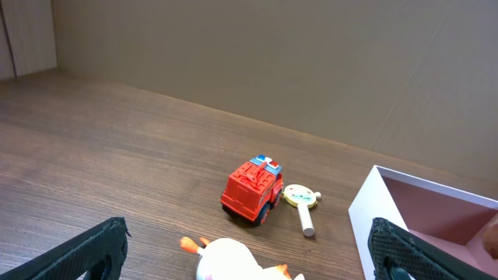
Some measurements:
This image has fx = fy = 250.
Image-frame direction for moving the rattle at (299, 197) into line with the gripper: left or right?
left

With fingertips that can travel 9 centimetres in a straight line, would the gripper manage to reach the red toy? Return a boolean.
False

